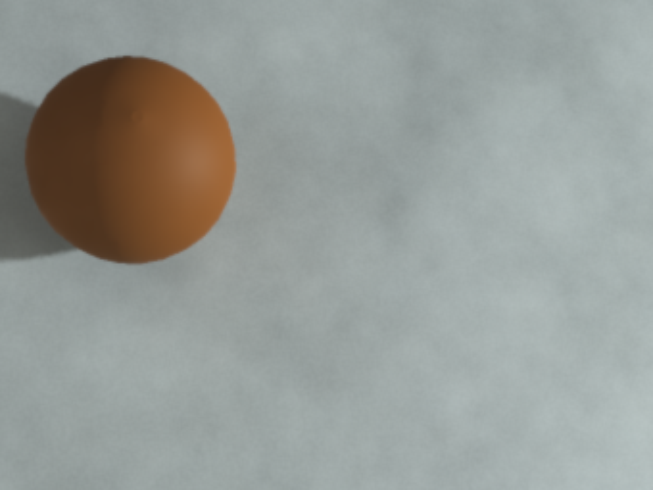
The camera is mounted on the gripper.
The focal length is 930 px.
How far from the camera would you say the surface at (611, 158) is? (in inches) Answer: Estimated at 13.0 in.
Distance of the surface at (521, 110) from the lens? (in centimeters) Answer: The surface at (521, 110) sits about 32.6 cm away.
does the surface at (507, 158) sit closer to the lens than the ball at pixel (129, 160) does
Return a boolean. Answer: False
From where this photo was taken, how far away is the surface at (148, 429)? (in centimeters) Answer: I'd estimate 26.3 cm.
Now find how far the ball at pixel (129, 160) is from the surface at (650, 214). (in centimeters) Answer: It comes to 18.9 cm.
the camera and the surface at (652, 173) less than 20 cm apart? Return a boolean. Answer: False
